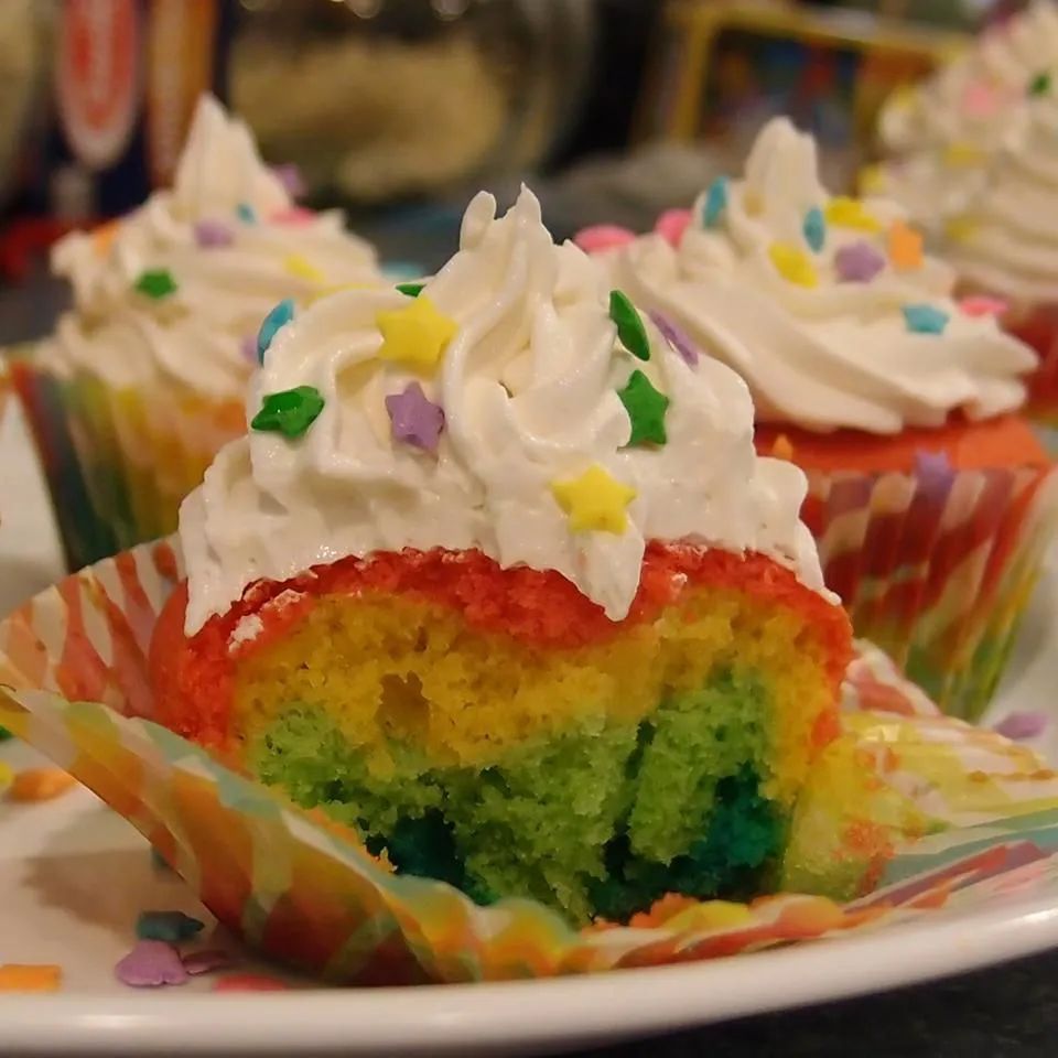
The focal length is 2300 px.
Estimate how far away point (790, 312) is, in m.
0.308
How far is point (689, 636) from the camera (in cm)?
23.5
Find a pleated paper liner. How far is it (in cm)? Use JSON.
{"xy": [118, 455], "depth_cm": 32.4}
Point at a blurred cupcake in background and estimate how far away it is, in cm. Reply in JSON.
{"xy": [172, 335], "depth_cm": 32.4}
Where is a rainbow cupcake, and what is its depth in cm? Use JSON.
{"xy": [509, 587], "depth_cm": 22.8}
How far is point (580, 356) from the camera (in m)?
0.241
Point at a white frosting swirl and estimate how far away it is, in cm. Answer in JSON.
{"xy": [489, 436], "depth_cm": 23.1}
